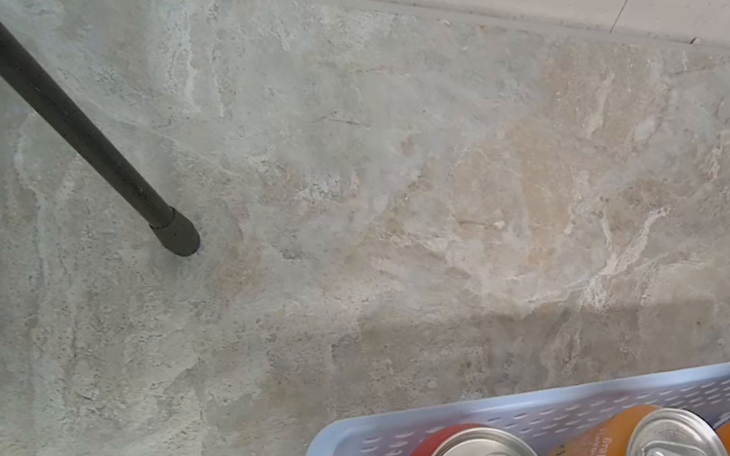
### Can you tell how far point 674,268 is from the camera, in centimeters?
Close to 39.3 cm.

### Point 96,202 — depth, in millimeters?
Its depth is about 361 mm.

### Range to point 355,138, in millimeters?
It's 406 mm away.

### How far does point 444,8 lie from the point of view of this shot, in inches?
19.7 in or so.

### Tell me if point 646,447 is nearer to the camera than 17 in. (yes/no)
yes

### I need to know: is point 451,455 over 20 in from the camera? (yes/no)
no

